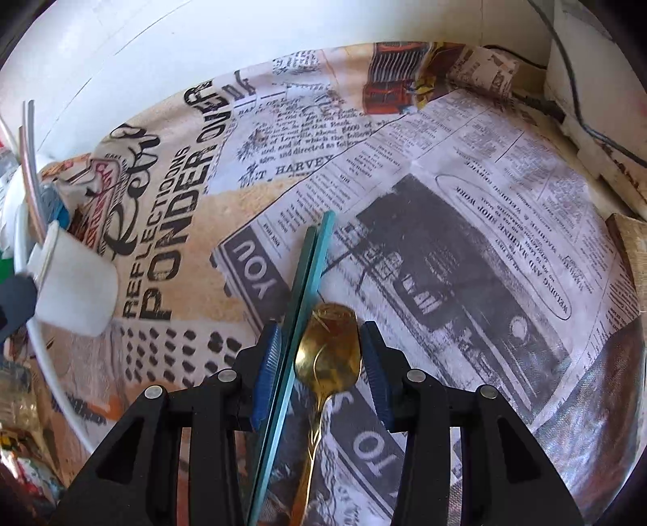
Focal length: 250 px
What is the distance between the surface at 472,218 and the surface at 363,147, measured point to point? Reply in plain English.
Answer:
They're about 100 millimeters apart.
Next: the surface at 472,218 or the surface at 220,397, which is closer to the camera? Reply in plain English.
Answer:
The surface at 220,397.
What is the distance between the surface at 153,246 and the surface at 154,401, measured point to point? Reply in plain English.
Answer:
Around 176 millimeters.
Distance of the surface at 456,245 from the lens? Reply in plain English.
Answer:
Approximately 130 millimeters.
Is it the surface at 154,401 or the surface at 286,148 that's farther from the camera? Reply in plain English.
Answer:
the surface at 286,148
